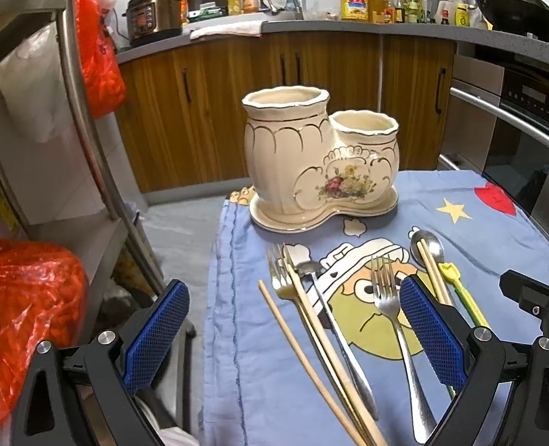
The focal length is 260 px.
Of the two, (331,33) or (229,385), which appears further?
(331,33)

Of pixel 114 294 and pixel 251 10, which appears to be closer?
pixel 114 294

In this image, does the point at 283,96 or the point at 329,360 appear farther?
the point at 283,96

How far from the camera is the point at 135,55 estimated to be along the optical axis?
0.798m

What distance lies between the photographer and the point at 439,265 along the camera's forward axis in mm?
235

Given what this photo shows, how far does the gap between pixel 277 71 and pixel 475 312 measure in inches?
41.32

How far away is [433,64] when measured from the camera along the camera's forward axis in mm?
600

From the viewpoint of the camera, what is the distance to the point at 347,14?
1.058m

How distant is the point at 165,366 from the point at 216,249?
0.470 meters

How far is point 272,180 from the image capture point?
0.249 metres

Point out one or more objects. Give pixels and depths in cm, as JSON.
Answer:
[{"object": "ceramic holder", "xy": [321, 156], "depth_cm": 23.8}, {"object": "gold fork", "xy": [285, 288], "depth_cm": 24.6}, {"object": "steel fork", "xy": [393, 309], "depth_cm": 21.3}, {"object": "small spoon", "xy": [338, 335], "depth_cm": 20.1}]

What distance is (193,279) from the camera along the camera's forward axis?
919 millimetres

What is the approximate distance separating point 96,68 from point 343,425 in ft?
3.351

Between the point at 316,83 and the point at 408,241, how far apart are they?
93.2cm

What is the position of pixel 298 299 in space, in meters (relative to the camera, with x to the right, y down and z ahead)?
(0.021, 0.071, 0.235)

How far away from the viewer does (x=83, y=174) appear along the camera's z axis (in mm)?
752

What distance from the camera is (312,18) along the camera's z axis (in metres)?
1.109

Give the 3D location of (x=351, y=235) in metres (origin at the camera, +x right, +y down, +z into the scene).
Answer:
(0.089, 0.015, 0.297)
